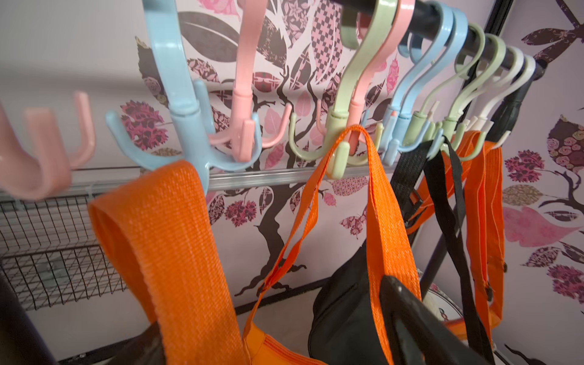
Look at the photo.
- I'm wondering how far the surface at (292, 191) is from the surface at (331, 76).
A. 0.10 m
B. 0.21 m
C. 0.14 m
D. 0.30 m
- D
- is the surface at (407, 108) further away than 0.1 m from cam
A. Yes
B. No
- A
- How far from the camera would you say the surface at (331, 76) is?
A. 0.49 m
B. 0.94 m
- A
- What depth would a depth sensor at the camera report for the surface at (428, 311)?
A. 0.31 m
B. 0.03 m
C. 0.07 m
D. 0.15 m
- C
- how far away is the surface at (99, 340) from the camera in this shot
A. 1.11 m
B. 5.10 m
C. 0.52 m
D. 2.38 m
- C
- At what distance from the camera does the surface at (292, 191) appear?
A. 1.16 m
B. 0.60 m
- B
